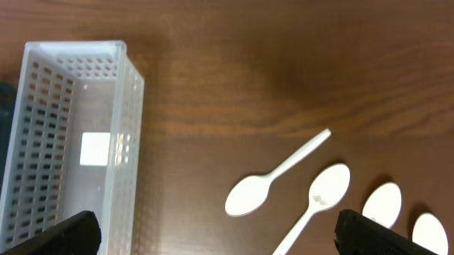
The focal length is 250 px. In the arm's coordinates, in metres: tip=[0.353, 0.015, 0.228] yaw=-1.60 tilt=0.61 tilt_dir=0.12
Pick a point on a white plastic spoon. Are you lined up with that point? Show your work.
White plastic spoon: pixel (429, 236)
Spot straight below the gripper: (231, 196)
Error right in the image ≈ 0.233 m
Error up in the image ≈ -0.043 m
Image right, in the arm's axes = (cos(yaw), sin(yaw)) = (cos(-1.60), sin(-1.60)) = (-0.029, -1.000)
Image up, in the arm's axes = (-sin(yaw), cos(yaw)) = (1.000, -0.029)
Move = error right * image right + error up * image up = 0.233 * (-0.029, -1.000) + (-0.043) * (1.000, -0.029) = (-0.050, -0.232) m
New position = tip + move = (0.353, 0.015) + (-0.050, -0.232) = (0.303, -0.217) m
Distance to move = sqrt((-0.050)^2 + (-0.232)^2) = 0.237 m
Lined up (within 0.02 m)? 0.237 >= 0.02, so no
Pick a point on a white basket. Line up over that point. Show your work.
White basket: pixel (79, 96)
Spot straight below the gripper: (231, 196)
Error right in the image ≈ -0.222 m
Error up in the image ≈ 0.140 m
Image right, in the arm's axes = (cos(yaw), sin(yaw)) = (cos(-1.60), sin(-1.60)) = (-0.029, -1.000)
Image up, in the arm's axes = (-sin(yaw), cos(yaw)) = (1.000, -0.029)
Move = error right * image right + error up * image up = -0.222 * (-0.029, -1.000) + 0.140 * (1.000, -0.029) = (0.146, 0.218) m
New position = tip + move = (0.353, 0.015) + (0.146, 0.218) = (0.499, 0.233) m
Distance to move = sqrt(0.146^2 + 0.218^2) = 0.262 m
Lined up already (within 0.02 m)? 0.262 >= 0.02, so no
